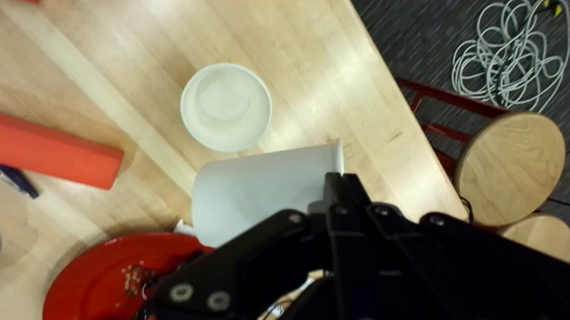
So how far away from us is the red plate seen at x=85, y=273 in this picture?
15.1in
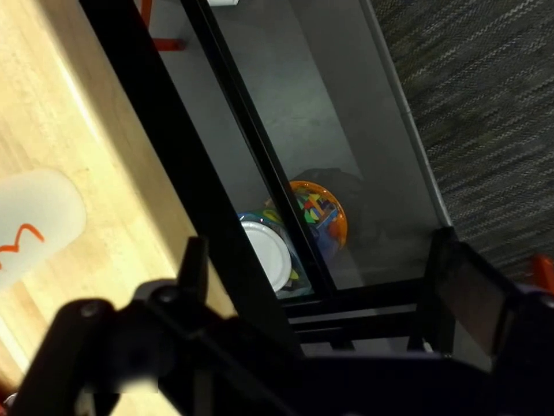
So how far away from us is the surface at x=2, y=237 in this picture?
9.1in
